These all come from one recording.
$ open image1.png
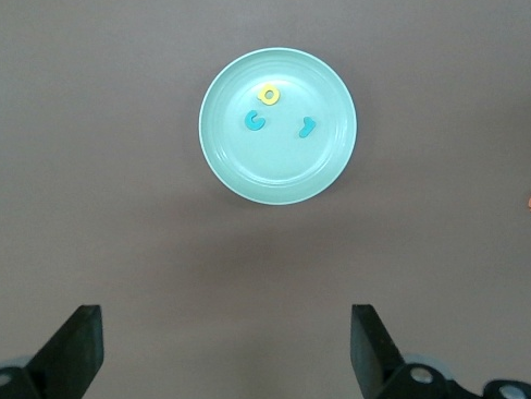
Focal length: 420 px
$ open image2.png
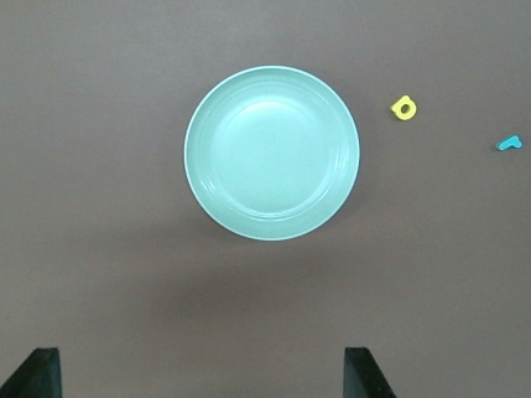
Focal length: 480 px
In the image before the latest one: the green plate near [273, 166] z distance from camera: 21.8 in
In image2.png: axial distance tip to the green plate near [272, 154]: 15.8 in
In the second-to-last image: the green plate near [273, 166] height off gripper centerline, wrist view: 0.5 in up
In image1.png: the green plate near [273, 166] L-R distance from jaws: 1.4 in right
